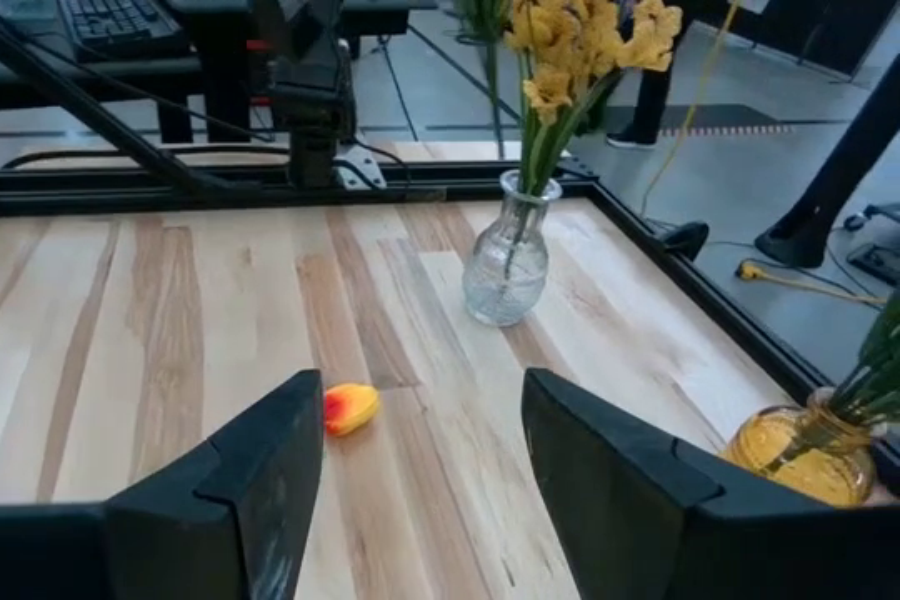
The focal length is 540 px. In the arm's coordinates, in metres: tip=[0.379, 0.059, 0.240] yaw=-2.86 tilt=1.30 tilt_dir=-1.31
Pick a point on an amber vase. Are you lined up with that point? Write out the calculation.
Amber vase: pixel (797, 447)
Where the gripper would land if lowered vertically: below the picture
Gap right in the picture: about 0.229 m
Gap up in the picture: about 0.112 m
Picture right, in the arm's axes = (cos(yaw), sin(yaw)) = (cos(-2.86), sin(-2.86)) = (-0.961, -0.278)
Picture up, in the arm's axes = (-sin(yaw), cos(yaw)) = (0.278, -0.961)
Move = gap right * picture right + gap up * picture up = 0.229 * (-0.961, -0.278) + 0.112 * (0.278, -0.961) = (-0.189, -0.171) m
Target = tip + move = (0.379, 0.059) + (-0.189, -0.171) = (0.190, -0.112) m
Distance to move = sqrt((-0.189)^2 + (-0.171)^2) = 0.255 m
Lined up (within 0.02 m)? 0.255 >= 0.02, so no
